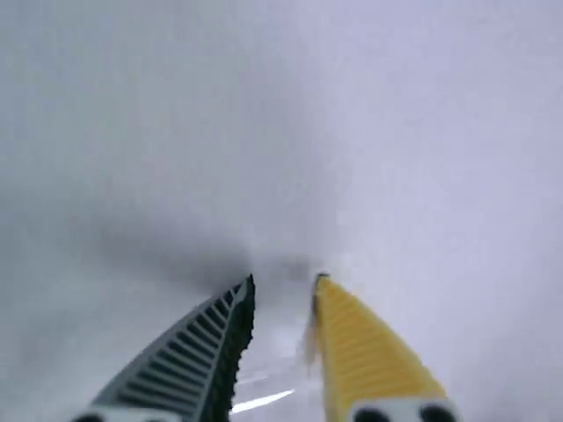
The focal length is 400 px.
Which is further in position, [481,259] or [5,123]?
[481,259]

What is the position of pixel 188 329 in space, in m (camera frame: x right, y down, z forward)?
(-0.023, 0.029, 0.099)

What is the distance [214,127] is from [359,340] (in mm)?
71

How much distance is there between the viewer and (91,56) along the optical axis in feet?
0.354

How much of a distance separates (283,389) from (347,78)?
10.5 centimetres

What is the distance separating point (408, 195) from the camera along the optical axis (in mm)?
131

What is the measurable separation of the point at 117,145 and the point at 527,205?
0.137 metres

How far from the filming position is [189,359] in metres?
0.090

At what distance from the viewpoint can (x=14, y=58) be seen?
0.342 ft

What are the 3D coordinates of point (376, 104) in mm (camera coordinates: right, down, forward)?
(29, -34, 124)

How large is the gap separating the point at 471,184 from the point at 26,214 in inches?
5.44

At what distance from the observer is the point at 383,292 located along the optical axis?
13.7cm

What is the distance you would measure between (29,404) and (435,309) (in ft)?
0.447

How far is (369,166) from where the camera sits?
0.416ft

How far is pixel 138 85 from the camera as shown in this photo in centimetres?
11.1

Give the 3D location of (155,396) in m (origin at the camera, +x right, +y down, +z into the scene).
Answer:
(-0.026, 0.037, 0.080)

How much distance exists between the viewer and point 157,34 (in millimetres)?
109

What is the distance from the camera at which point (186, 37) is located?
11.1cm

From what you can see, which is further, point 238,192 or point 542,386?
point 542,386

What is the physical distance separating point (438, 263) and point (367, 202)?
3.5 centimetres

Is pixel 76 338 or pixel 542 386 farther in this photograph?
pixel 542 386
